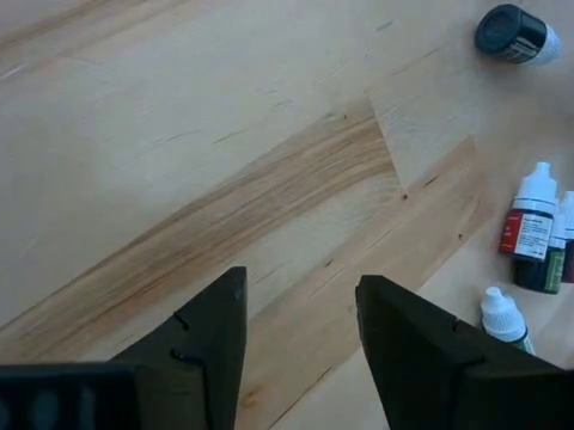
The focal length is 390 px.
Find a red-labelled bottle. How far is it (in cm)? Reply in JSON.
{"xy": [526, 231], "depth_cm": 18.0}
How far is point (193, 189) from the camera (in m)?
0.113
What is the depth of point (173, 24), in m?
0.104
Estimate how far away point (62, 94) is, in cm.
9.4
